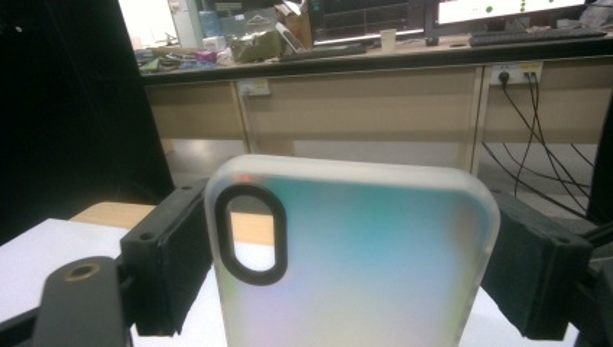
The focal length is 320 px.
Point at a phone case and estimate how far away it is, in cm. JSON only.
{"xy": [353, 252], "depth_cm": 7.5}
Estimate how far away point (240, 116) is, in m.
1.764
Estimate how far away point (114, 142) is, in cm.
141.2
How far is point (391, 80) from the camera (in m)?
1.450
